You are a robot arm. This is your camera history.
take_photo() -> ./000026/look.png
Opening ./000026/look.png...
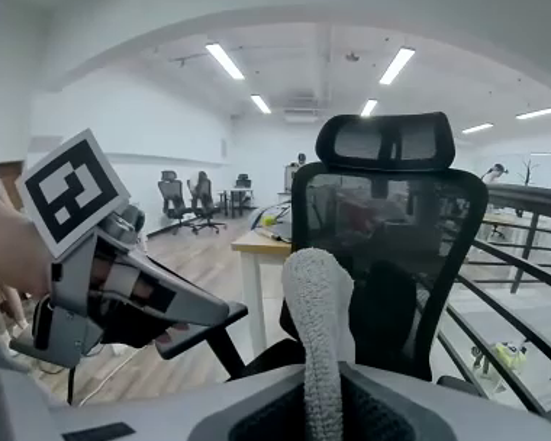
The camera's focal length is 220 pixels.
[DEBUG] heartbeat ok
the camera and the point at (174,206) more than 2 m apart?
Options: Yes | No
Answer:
Yes
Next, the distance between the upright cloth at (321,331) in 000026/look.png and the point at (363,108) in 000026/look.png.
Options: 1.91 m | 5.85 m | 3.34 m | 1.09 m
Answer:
5.85 m
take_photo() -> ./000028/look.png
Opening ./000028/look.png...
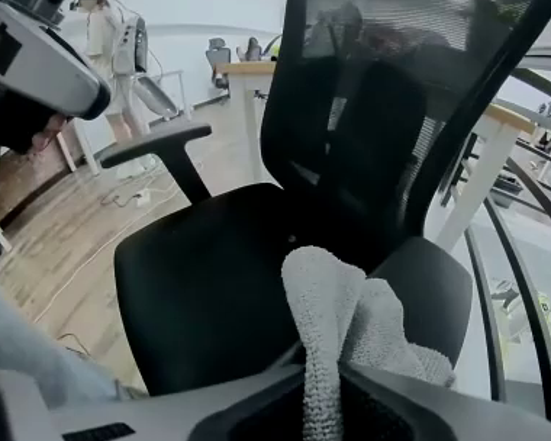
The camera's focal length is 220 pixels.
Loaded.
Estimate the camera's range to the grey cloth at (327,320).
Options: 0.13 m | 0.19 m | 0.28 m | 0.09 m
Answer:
0.09 m
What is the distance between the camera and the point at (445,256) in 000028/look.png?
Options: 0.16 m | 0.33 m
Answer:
0.16 m
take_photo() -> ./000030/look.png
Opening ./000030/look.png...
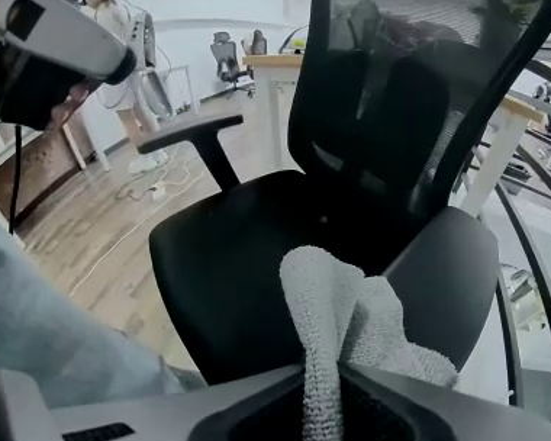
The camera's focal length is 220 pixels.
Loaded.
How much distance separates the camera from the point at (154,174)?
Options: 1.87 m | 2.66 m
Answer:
1.87 m
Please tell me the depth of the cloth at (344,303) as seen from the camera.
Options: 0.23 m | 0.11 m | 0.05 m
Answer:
0.11 m
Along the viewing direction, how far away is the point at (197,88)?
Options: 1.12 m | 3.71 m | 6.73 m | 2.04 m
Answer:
3.71 m
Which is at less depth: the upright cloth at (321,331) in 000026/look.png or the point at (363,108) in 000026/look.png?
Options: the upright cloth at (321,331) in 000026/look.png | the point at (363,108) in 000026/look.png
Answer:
the upright cloth at (321,331) in 000026/look.png
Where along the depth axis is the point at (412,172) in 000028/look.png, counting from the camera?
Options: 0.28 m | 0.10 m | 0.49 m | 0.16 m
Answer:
0.28 m
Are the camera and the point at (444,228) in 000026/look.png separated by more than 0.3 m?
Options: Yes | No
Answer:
Yes
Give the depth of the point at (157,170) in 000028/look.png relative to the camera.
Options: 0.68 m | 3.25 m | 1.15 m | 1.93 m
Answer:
1.93 m
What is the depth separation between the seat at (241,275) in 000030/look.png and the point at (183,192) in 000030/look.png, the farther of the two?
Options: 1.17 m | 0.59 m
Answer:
1.17 m
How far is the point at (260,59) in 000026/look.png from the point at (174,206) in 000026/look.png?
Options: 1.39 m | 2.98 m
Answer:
2.98 m
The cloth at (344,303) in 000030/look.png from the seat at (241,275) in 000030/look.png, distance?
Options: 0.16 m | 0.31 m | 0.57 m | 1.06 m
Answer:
0.31 m
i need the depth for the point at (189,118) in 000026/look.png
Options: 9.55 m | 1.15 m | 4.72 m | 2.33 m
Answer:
4.72 m
